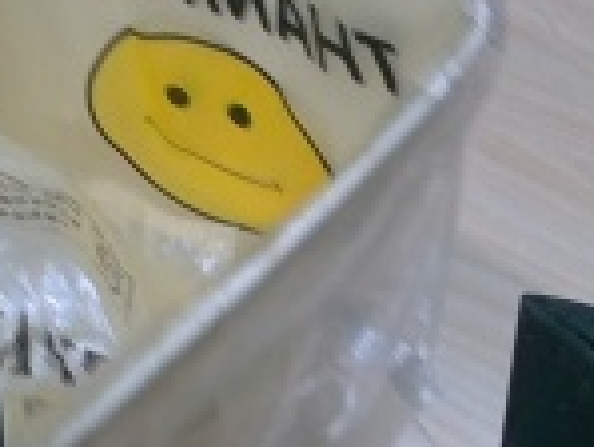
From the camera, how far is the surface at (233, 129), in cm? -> 25.6 cm
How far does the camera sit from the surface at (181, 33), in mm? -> 247 mm
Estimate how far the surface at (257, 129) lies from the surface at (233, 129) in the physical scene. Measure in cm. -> 0.9 cm
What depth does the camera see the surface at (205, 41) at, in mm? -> 245 mm
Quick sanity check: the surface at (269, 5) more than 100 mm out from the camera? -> Yes
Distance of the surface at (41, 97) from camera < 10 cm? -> No
